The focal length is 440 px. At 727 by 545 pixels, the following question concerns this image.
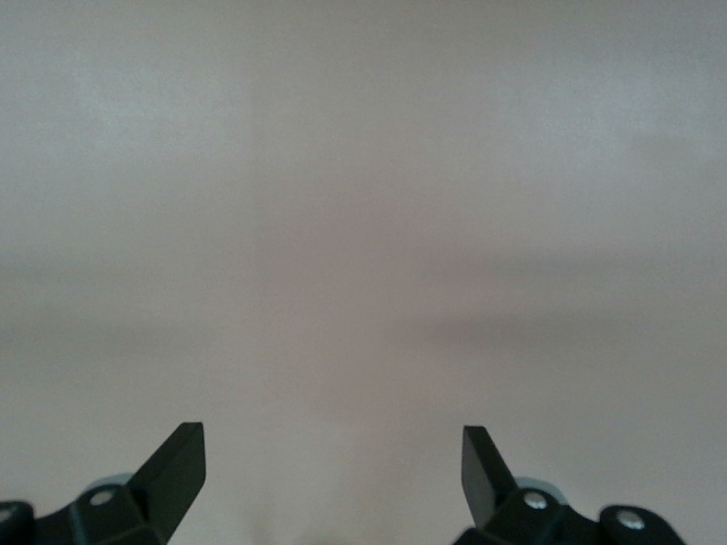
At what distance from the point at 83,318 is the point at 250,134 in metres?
0.322

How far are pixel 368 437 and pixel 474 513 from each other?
0.517 metres

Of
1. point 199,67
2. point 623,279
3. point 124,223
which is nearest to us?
point 199,67

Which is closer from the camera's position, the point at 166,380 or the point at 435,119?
the point at 435,119

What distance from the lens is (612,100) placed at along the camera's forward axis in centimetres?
53.1

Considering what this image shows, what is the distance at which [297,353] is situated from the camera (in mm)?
589

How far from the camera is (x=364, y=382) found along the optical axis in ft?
1.980

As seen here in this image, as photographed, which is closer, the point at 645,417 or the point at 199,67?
the point at 199,67

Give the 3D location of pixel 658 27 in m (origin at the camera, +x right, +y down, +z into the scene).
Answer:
(0.344, -0.291, 0.514)

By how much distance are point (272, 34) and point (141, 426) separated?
0.535 meters

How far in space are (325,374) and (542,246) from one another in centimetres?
33.3

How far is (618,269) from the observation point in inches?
22.96

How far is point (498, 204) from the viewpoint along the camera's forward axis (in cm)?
55.5

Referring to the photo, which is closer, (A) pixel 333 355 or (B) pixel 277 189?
(B) pixel 277 189

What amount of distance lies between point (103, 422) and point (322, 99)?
520 mm

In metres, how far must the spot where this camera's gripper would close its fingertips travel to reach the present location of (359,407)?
0.465

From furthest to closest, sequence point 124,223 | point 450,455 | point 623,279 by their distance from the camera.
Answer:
1. point 450,455
2. point 623,279
3. point 124,223

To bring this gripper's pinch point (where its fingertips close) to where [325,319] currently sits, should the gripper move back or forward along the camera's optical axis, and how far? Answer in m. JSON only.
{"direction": "forward", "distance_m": 0.416}

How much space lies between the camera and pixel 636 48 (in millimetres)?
518

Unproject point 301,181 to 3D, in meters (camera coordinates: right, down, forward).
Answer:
(-0.079, -0.114, 0.536)

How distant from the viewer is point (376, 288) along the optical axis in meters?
0.573

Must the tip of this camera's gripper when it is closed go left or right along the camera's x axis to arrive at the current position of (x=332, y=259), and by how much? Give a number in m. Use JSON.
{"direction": "left", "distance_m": 0.033}

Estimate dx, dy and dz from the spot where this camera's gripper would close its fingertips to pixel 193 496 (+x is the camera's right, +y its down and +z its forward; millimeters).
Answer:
(-45, 13, -22)

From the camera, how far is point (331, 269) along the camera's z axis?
0.564m

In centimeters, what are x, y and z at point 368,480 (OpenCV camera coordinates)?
(0.3, 30.3, 64.1)

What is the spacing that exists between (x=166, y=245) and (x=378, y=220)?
26.7cm

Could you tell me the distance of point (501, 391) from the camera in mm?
616
